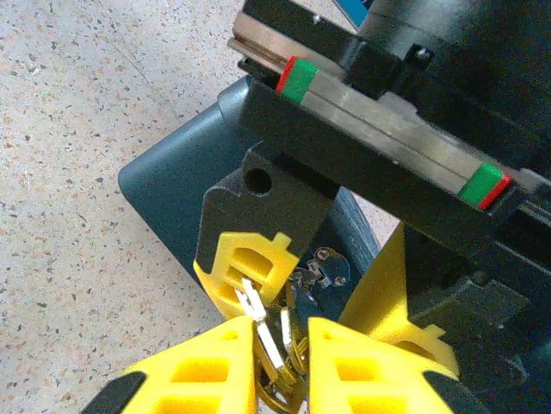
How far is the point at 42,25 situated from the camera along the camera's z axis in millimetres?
192

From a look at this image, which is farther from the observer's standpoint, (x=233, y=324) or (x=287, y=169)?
(x=233, y=324)

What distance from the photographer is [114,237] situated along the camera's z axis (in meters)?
0.198

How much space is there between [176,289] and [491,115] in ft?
0.672

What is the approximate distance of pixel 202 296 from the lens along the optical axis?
0.759 ft

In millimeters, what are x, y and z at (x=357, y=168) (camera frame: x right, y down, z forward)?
(14, -7, 57)

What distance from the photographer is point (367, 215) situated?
16.34 inches

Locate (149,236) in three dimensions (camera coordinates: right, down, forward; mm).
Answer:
(-81, 17, 213)

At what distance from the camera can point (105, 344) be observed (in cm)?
18.2

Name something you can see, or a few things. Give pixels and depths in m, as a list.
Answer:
- key (269, 334): 0.091 m

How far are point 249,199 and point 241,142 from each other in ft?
0.216

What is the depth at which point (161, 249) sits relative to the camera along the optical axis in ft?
0.711

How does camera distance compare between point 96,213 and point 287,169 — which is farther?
point 96,213

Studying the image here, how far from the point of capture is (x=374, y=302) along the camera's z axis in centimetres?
9.6

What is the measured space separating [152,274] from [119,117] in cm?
10.2

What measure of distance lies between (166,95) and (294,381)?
0.217 m

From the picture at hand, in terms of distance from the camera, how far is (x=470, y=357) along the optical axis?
0.067m

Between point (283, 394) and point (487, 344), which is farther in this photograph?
point (283, 394)
